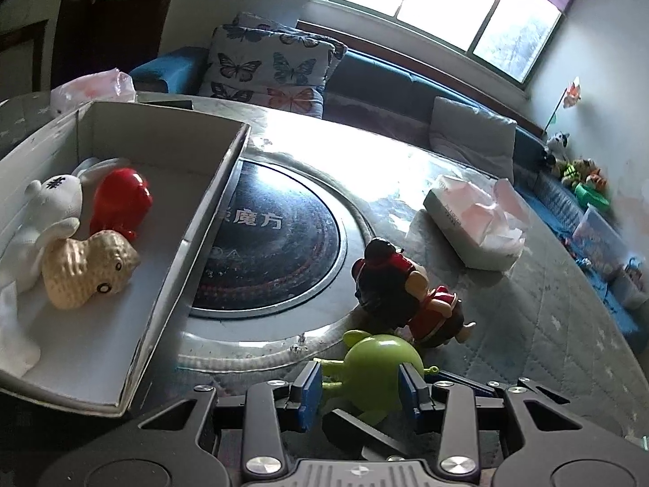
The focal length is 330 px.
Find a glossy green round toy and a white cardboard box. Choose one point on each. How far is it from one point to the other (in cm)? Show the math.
Glossy green round toy: pixel (367, 375), depth ~ 17.6 cm
White cardboard box: pixel (98, 347), depth ~ 15.1 cm
Gap across the image ~ 16.0 cm
Depth gap = 17.6 - 15.1 = 2.5 cm
Distance = sqrt(gap across the image**2 + depth gap**2) = sqrt(16.0**2 + 2.5**2) = 16.2 cm
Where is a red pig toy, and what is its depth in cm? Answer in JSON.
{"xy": [123, 199], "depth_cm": 18.5}
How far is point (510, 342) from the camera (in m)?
0.306
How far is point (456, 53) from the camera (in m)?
2.065
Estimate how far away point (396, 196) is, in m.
0.428
